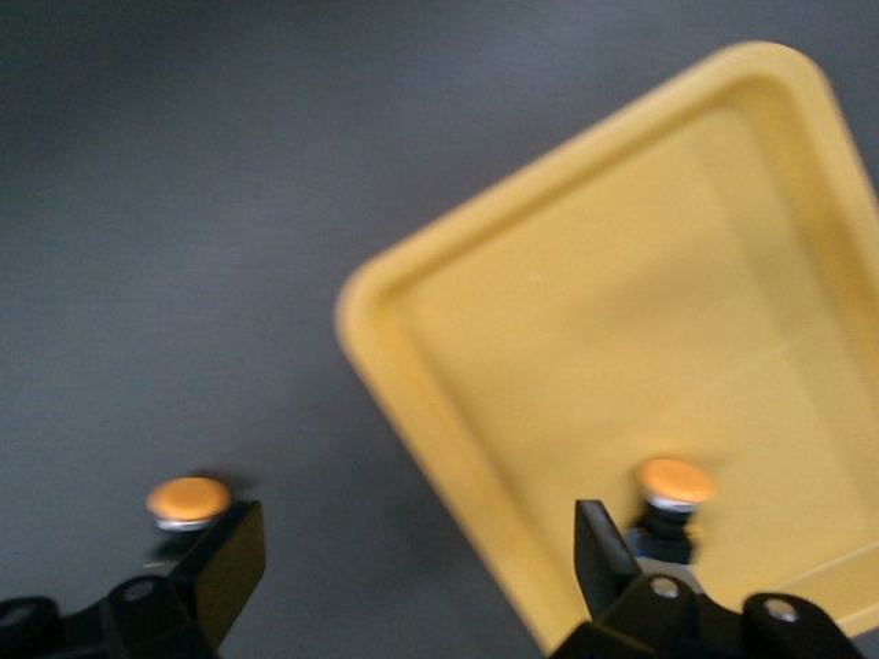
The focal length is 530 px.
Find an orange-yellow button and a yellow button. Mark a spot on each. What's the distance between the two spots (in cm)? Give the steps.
Orange-yellow button: at (673, 479), depth ≈ 30.0 cm
Yellow button: at (184, 500), depth ≈ 31.5 cm
Offset across the image ≈ 28.6 cm
Depth offset = 31.5 - 30.0 = 1.5 cm
Total distance = √(offset across the image² + depth offset²) = √(28.6² + 1.5²) = 28.6 cm
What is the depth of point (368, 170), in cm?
28.6
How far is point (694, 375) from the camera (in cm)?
30.3
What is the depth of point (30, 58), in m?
0.279
